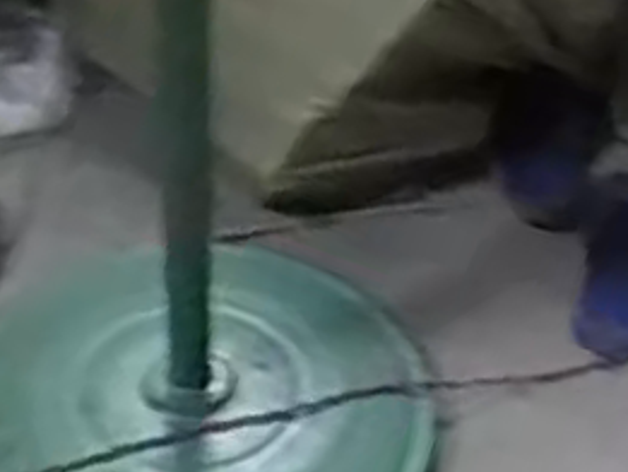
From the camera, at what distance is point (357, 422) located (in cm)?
125.9

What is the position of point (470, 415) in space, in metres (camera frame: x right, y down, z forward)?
(0.138, 0.157, 1.307)

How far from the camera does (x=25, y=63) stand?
166.9cm

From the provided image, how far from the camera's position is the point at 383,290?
5.130 ft

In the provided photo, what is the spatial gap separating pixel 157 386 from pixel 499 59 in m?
0.507

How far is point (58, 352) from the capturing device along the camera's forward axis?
133.2 cm

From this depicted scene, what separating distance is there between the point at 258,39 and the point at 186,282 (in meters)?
0.288

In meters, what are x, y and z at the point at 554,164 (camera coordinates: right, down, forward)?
(0.265, -0.078, 1.621)

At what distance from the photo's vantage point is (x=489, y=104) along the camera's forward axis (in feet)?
5.119

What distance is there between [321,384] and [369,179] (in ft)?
1.048

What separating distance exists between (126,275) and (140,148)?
0.147m

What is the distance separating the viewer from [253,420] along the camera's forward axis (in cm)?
125.7

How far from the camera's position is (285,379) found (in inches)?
51.96

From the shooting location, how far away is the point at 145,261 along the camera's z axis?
1397 mm

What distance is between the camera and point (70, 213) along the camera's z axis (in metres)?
1.488

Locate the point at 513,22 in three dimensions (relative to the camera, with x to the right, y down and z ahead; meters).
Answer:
(0.205, -0.219, 1.510)

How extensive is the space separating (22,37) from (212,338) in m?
0.552
